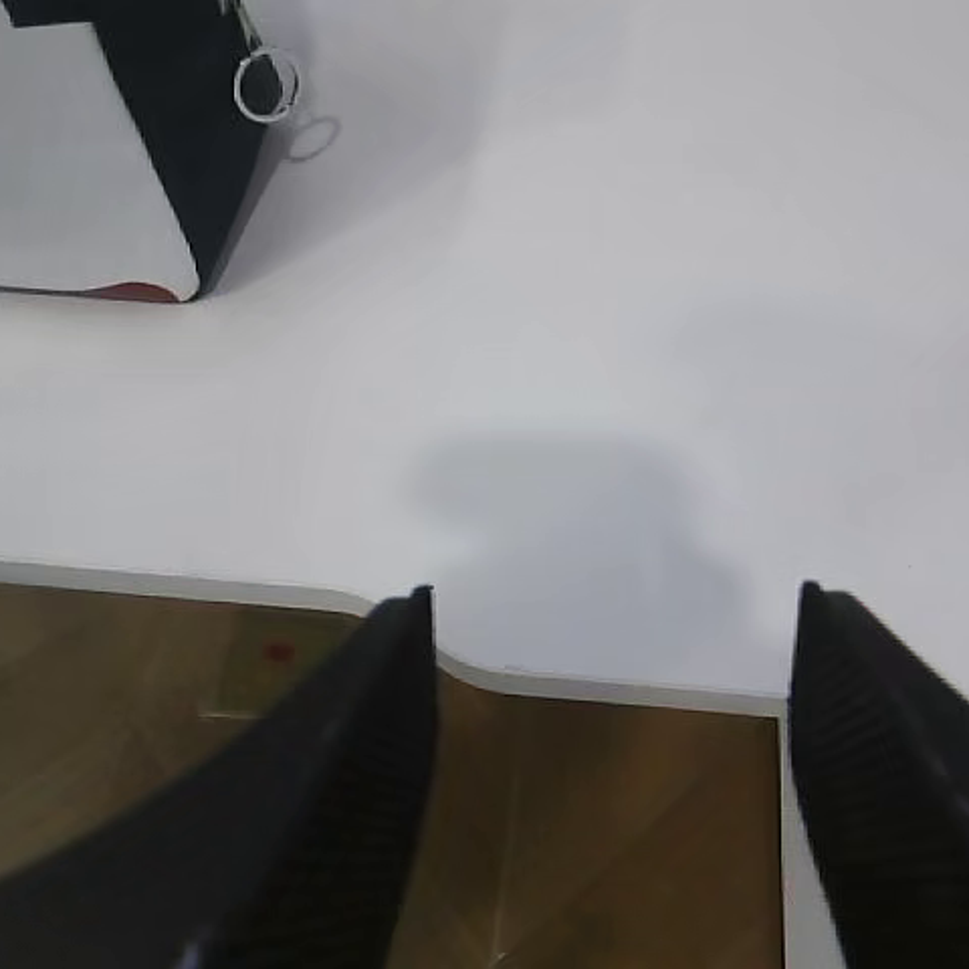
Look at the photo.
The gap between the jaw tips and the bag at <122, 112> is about 12 in.
